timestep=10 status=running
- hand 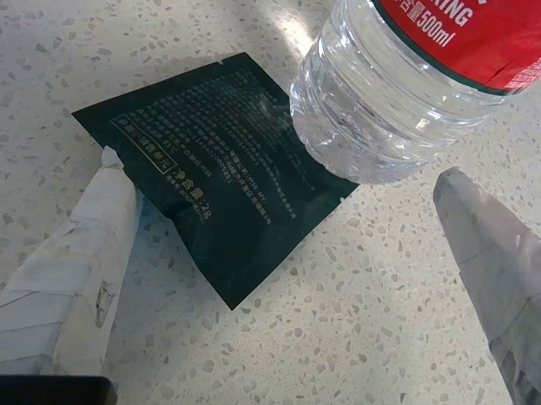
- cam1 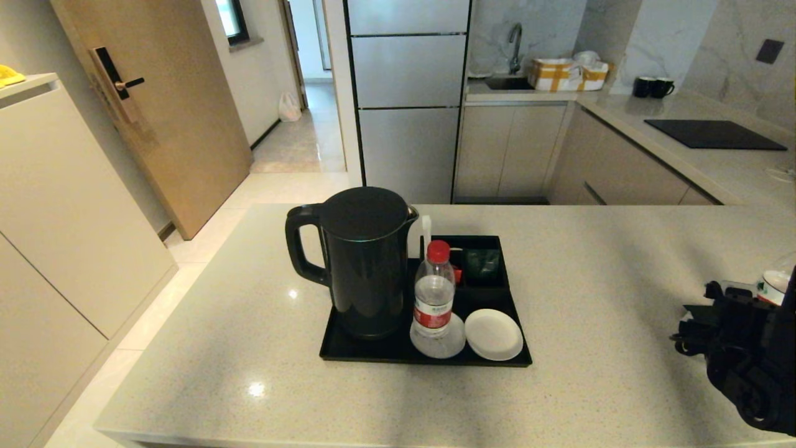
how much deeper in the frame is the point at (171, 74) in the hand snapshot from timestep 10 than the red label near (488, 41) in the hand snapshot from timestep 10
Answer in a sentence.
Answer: The point at (171, 74) in the hand snapshot from timestep 10 sits 5.4 centimeters further back.
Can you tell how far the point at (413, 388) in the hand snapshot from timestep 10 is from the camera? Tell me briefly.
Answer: Estimated at 13.6 centimeters.
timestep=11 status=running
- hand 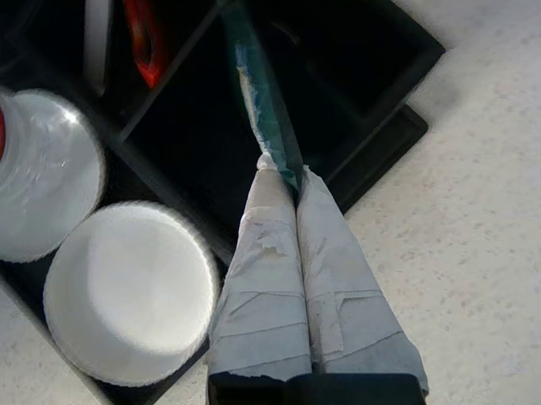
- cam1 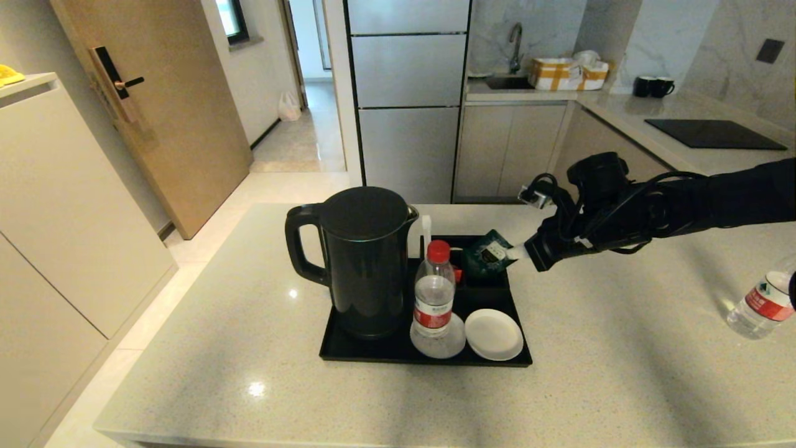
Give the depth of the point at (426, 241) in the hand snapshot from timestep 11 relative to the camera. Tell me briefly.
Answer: About 24.0 centimeters.
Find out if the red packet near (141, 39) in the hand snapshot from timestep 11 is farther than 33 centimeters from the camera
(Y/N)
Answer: N
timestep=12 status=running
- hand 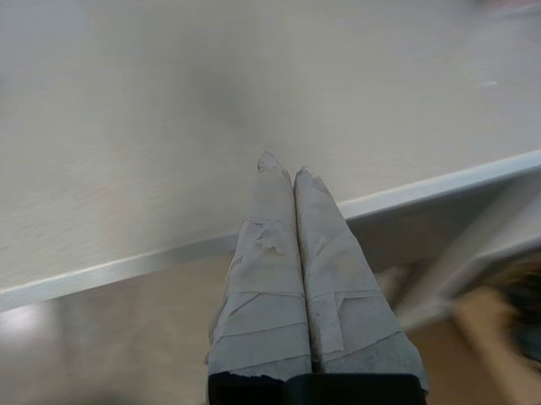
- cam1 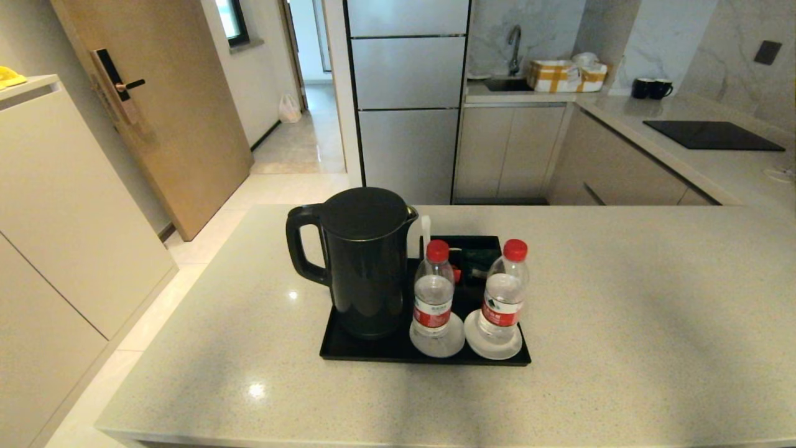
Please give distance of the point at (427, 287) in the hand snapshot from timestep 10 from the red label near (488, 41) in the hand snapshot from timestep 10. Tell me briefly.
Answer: Around 9.4 centimeters, point to point.
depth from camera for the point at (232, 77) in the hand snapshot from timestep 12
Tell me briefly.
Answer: Looks like 54.3 centimeters.
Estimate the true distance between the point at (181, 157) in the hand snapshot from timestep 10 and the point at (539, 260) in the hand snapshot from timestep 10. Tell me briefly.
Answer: About 9.7 centimeters, straight-line.
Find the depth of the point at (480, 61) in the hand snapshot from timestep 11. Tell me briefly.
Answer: About 24.5 centimeters from the camera.
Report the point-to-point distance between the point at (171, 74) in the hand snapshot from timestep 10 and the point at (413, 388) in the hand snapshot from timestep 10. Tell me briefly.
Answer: Estimated: 14.5 centimeters.
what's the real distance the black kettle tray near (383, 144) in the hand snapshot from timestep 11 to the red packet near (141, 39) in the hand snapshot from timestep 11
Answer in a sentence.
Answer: That's roughly 15.0 centimeters.
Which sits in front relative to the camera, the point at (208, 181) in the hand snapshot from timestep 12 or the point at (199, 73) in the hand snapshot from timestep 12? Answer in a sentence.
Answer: The closer one is the point at (208, 181) in the hand snapshot from timestep 12.
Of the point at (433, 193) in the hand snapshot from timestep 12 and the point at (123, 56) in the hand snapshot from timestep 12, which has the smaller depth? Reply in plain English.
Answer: The point at (433, 193) in the hand snapshot from timestep 12, by the look of it.
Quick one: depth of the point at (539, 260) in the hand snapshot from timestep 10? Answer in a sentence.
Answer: The depth is 8.5 centimeters.
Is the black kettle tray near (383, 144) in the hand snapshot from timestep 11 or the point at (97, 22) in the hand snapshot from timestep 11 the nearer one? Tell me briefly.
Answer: The point at (97, 22) in the hand snapshot from timestep 11.
